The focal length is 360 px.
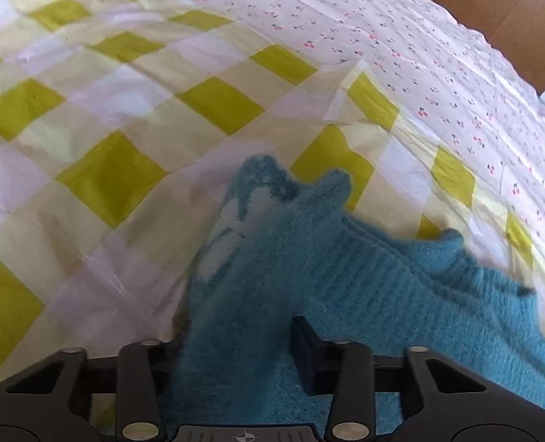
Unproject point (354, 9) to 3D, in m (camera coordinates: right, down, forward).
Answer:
(0.136, -0.339, 0.491)

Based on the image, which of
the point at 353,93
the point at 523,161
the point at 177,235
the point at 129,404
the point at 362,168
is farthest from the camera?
the point at 523,161

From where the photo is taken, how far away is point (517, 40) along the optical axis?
134.1cm

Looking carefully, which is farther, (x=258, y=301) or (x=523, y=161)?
(x=523, y=161)

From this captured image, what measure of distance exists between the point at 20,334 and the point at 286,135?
0.21 meters

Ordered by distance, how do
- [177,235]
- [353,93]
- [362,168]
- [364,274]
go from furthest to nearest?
1. [353,93]
2. [362,168]
3. [177,235]
4. [364,274]

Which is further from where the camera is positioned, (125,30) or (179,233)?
(125,30)

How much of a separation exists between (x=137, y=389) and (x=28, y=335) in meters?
0.11

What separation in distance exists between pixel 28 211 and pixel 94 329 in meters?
0.08

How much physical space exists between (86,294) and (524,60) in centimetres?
208.0

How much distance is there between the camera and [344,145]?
26.4 cm

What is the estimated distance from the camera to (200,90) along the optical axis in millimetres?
265

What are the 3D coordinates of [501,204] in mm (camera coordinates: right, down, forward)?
(254, -22, 338)

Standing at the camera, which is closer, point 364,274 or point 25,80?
point 364,274

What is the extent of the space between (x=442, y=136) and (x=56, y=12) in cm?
43.3

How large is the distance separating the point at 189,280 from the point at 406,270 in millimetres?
112

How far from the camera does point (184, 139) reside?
228mm

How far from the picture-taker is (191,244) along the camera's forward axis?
0.19 m

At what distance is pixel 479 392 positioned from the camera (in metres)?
0.06

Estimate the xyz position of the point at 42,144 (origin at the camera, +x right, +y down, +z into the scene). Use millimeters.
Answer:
(-143, -50, 188)

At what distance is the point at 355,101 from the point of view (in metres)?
0.30

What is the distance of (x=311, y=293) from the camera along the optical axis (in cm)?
14.3

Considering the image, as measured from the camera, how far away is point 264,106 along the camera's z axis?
0.28 meters
